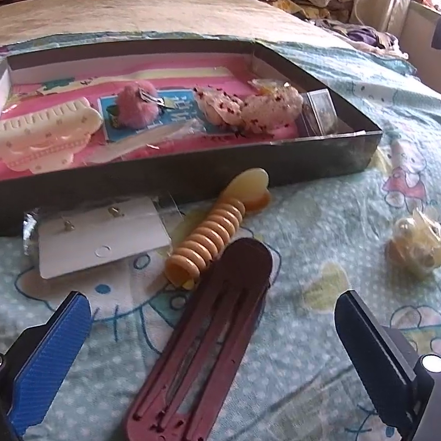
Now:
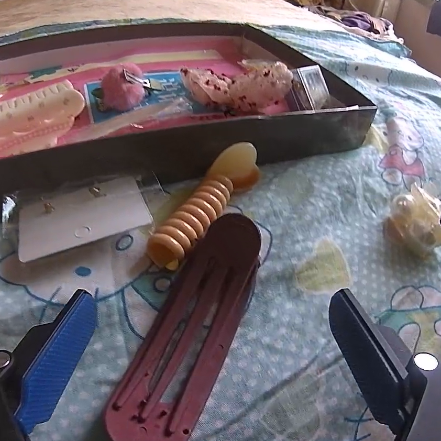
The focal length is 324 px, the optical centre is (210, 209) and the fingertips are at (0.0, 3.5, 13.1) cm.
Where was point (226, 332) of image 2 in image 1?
[238, 348]
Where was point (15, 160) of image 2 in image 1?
[35, 178]
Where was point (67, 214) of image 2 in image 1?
[87, 233]
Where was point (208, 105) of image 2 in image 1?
[220, 125]
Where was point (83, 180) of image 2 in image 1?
[101, 200]
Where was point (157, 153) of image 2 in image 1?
[173, 174]
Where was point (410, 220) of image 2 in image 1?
[411, 243]
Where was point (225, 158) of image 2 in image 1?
[238, 183]
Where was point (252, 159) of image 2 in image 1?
[264, 184]
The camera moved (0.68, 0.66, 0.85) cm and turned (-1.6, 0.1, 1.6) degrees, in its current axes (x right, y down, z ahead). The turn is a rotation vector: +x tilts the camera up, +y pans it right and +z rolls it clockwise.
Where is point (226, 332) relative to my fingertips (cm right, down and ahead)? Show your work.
Match in image 1: (238, 348)
Lens distortion: large, but it has little effect on this depth
Without the rotation = (238, 348) rotated by (1.6, -0.1, -1.6) degrees = (241, 337)
Disparity in x = 241 − 226 = 15 px
Pixels from centre = 241 − 210 = 31 px
Depth = (focal length × move right − pixels from centre × move ahead) ÷ disparity = (324 × 0.68 − 31 × 0.85) ÷ 15 = (220.32 − 26.35) ÷ 15 = 193.97 ÷ 15 = 12.9 cm
Right of the camera ≈ 0.7 cm
Down from the camera ≈ 5.1 cm
Offset = (right, down, depth) − fingertips = (0.7, 5.1, 12.9) − (0.0, 3.5, 13.1) = (0.7, 1.6, -0.2) cm
Between the fingers? maybe
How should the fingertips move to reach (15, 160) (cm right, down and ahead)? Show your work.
Match in image 1: (35, 178)
Lens distortion: too large to triangulate
Depth ≈ 13.0 cm
Right of the camera ≈ -9.1 cm
Down from the camera ≈ -2.3 cm
Offset = (right, down, depth) − fingertips = (-9.1, -2.3, 13.0) − (0.0, 3.5, 13.1) = (-9.1, -5.8, -0.1) cm
Between the fingers? no
